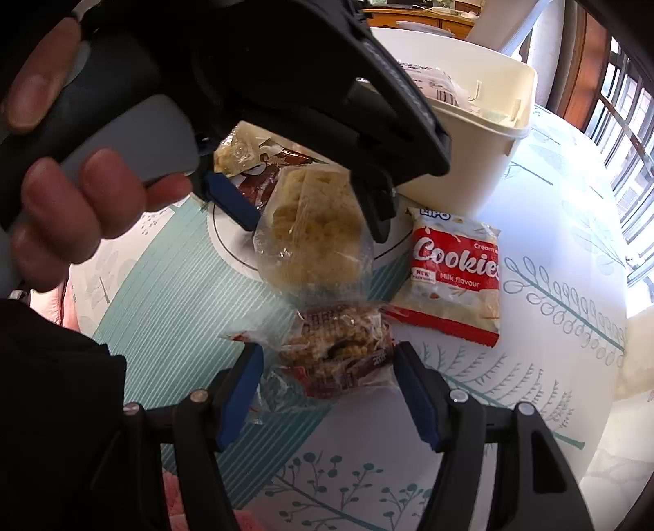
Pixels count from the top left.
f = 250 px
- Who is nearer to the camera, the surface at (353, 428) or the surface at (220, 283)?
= surface at (353, 428)
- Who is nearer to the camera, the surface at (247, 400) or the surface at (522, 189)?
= surface at (247, 400)
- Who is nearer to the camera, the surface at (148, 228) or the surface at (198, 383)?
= surface at (198, 383)
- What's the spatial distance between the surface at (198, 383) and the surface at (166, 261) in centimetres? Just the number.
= 11.5
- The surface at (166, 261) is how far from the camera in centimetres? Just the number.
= 19.3
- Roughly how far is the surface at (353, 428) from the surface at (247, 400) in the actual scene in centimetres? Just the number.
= 6.3
